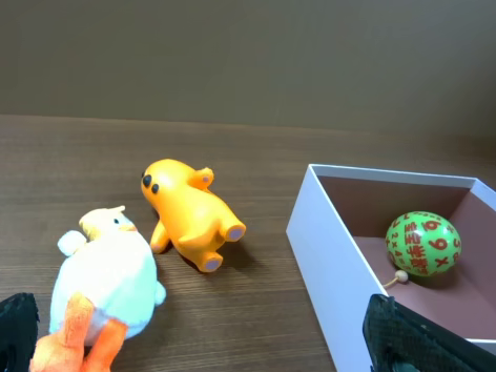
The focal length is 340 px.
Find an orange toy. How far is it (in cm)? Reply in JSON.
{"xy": [198, 224], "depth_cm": 30.6}
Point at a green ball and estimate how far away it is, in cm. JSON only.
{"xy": [422, 235], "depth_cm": 32.4}
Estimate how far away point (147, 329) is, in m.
0.27
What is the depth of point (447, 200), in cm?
37.1
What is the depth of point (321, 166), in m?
0.34
